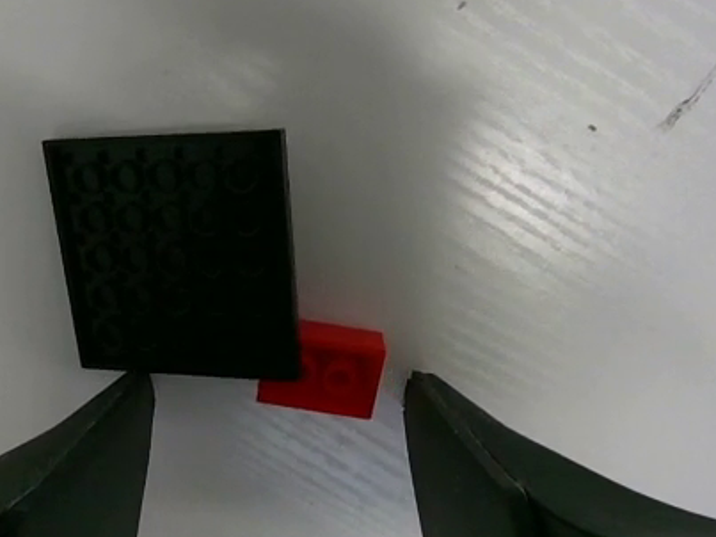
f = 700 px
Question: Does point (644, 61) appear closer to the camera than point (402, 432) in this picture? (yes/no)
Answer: yes

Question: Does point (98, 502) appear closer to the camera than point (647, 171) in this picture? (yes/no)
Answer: yes

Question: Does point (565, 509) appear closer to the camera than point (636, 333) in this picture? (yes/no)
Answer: yes

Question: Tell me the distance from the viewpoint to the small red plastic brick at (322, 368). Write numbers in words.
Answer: fourteen centimetres

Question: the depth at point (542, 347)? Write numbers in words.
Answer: fifteen centimetres

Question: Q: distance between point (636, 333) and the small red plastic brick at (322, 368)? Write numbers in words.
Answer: seven centimetres

